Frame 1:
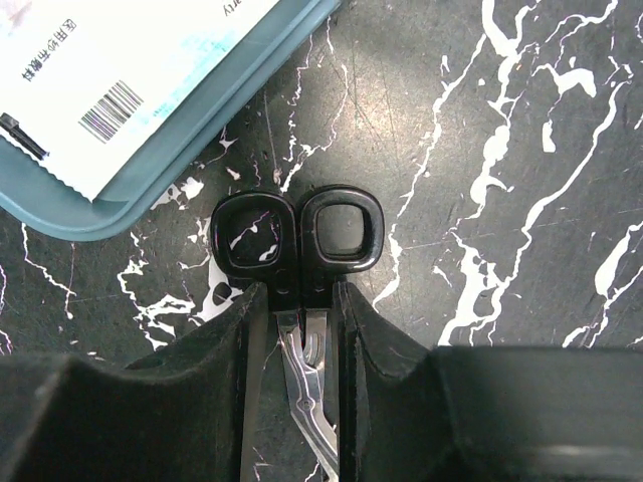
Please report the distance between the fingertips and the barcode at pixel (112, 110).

86 mm.

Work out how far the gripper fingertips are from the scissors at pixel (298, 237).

21 mm.

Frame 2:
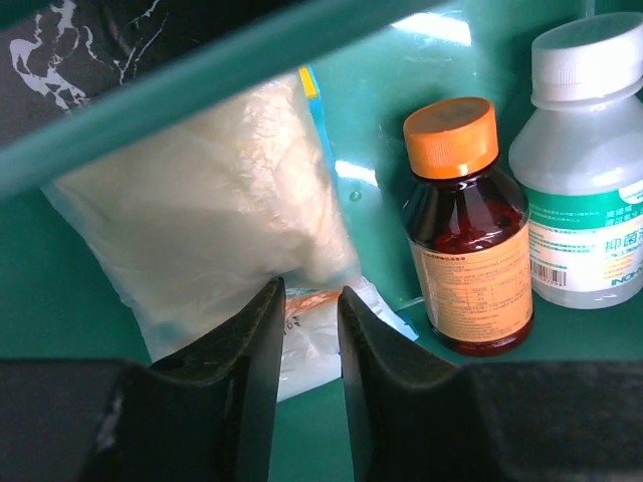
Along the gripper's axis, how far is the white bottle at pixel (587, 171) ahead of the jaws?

16 mm.

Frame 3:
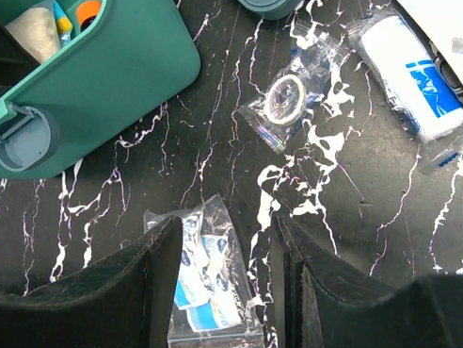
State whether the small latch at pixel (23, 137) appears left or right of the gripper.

Left.

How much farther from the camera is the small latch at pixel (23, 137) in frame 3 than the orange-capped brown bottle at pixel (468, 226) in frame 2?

106 mm.

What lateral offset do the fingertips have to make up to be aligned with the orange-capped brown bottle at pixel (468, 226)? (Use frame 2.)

53 mm right.

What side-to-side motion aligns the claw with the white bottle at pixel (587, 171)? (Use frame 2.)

88 mm right.

